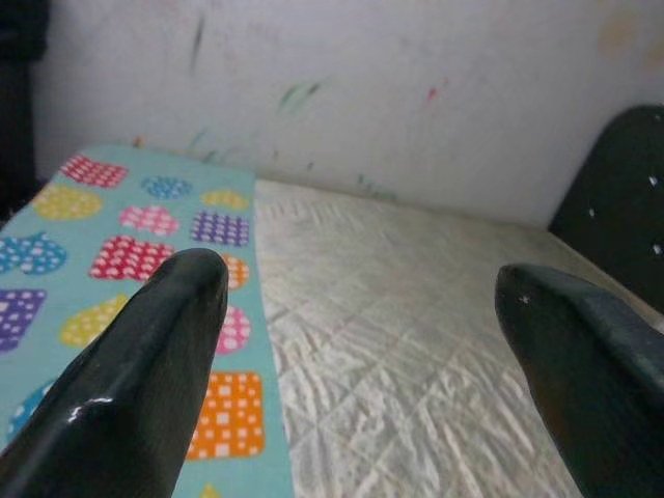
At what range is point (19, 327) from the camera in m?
0.591

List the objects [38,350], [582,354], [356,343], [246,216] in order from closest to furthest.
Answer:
1. [582,354]
2. [38,350]
3. [356,343]
4. [246,216]

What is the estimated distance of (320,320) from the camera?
0.797 metres

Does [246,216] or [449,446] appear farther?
[246,216]

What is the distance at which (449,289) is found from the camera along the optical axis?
1039 mm

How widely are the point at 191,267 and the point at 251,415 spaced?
541 millimetres

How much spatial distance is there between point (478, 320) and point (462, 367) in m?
0.197

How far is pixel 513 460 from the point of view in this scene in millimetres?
629

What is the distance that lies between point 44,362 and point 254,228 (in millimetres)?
545

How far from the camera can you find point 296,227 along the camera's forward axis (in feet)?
3.604

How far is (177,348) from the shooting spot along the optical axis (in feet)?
0.232

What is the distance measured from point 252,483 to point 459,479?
0.919 feet

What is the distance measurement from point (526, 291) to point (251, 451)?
52.2 centimetres

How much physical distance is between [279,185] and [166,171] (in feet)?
1.087

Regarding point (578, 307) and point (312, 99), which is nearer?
point (578, 307)

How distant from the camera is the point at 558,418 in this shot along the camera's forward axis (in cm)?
7.8

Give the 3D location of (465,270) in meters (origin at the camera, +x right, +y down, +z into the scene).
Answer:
(0.359, 0.053, 1.162)

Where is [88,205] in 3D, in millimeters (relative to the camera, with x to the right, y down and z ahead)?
(-517, -95, 882)

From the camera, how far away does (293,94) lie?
1.259 meters

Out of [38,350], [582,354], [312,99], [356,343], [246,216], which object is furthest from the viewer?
[312,99]

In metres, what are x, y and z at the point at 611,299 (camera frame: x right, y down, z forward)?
(0.050, 0.009, 0.076)

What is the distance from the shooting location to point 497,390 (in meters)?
0.757
